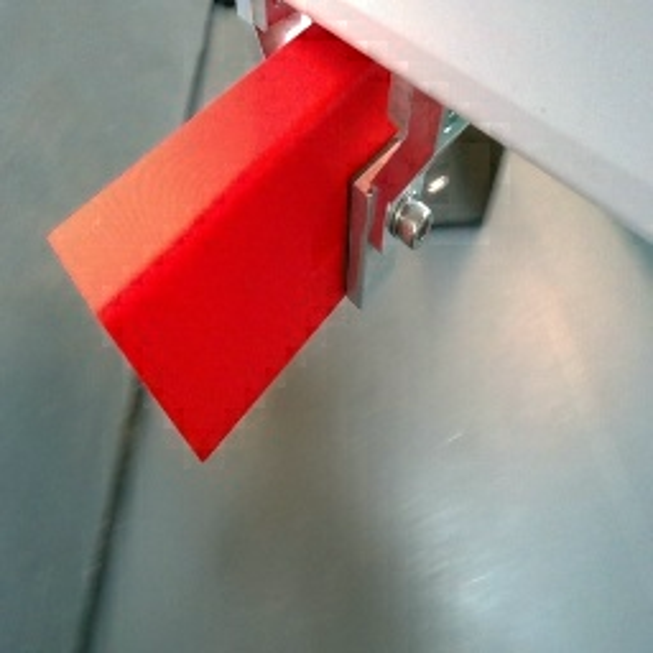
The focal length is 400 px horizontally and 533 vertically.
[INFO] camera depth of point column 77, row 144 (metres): 0.248
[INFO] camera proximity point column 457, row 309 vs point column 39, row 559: point column 39, row 559
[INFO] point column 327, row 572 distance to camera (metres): 0.182
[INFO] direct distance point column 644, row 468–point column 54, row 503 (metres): 0.282
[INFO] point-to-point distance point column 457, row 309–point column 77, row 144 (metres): 0.251
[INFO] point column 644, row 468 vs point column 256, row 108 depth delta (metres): 0.101
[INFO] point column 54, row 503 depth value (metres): 0.172
